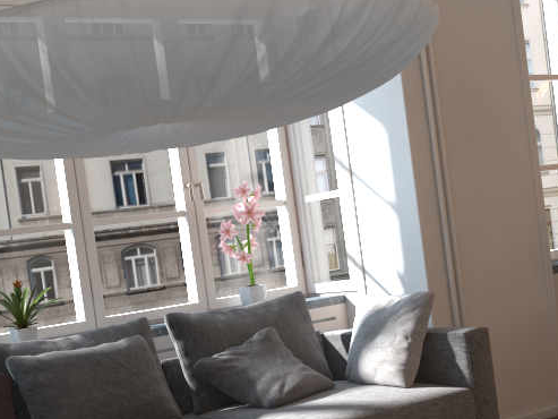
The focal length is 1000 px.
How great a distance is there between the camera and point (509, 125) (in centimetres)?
560

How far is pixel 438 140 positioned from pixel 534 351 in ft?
4.22

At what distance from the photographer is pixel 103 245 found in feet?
176

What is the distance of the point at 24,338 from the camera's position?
4534 mm

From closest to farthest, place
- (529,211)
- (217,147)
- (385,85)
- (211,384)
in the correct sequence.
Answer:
(211,384)
(385,85)
(529,211)
(217,147)

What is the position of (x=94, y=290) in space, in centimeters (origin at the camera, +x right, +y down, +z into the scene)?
(-94, 41, 501)

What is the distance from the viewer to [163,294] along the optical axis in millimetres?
53508

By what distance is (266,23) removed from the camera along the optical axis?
79.4 inches

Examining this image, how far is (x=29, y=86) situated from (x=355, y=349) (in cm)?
291

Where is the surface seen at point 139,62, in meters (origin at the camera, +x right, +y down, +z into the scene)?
(-0.28, -0.29, 2.01)

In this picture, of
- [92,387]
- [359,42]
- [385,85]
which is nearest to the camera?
[359,42]

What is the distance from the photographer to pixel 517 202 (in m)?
5.57

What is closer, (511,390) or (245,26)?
(245,26)

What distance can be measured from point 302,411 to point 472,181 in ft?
6.00

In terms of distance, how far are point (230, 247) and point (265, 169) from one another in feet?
162

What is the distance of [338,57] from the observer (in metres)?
2.23

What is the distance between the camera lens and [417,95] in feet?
17.1

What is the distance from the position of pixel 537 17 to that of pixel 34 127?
51.6 meters

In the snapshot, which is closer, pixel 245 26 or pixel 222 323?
pixel 245 26

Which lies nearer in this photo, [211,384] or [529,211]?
[211,384]

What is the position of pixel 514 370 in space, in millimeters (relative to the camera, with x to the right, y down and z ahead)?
(1247, 862, 5425)

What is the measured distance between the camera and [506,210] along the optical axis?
5515mm

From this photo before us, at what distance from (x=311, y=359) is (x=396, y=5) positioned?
290 centimetres
